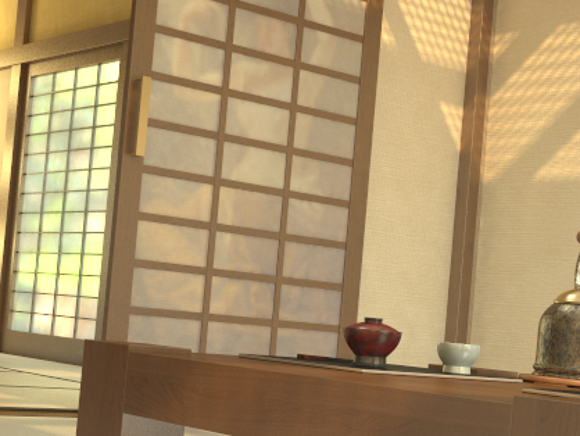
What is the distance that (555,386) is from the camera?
2.20 m

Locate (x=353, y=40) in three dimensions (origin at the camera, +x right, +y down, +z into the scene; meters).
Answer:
(0.27, -0.76, 5.44)

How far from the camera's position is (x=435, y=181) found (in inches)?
234

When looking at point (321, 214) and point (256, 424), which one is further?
point (321, 214)

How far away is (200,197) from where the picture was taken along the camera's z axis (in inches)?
191

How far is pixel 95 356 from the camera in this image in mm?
2020

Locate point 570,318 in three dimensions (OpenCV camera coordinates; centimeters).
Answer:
(50, 18, 229)

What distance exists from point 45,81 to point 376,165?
4227mm

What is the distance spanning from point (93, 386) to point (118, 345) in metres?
0.10

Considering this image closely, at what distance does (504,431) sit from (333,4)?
4.11 meters

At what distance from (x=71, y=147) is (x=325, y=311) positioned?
3.99 metres

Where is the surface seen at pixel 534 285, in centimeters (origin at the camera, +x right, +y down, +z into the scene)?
(110, 31, 580)

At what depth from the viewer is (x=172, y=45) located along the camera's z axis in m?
4.77

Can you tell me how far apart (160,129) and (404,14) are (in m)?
1.60

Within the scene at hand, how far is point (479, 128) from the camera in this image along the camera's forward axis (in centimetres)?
607

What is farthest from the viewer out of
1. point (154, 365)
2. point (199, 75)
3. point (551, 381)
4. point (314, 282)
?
point (314, 282)

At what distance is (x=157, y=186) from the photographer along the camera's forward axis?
15.5 feet

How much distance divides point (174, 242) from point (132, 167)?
352mm

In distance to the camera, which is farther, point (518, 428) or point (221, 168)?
point (221, 168)

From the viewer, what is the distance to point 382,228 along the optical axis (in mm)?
5712

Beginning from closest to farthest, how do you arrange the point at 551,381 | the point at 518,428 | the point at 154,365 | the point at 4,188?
the point at 518,428 < the point at 154,365 < the point at 551,381 < the point at 4,188

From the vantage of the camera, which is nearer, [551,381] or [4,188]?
[551,381]

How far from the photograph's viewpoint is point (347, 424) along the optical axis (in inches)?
62.6
